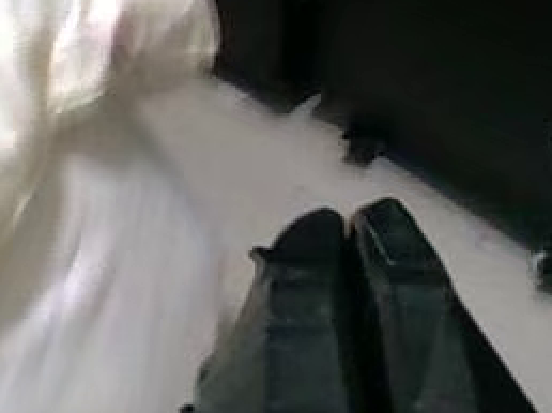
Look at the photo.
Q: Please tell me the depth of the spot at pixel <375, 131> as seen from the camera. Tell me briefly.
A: Roughly 110.0cm.
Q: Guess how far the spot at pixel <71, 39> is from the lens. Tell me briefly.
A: Roughly 33.4cm.
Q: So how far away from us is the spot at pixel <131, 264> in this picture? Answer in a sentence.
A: Its depth is about 39.0cm.
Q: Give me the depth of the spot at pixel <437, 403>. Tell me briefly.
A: 7.4cm, roughly.
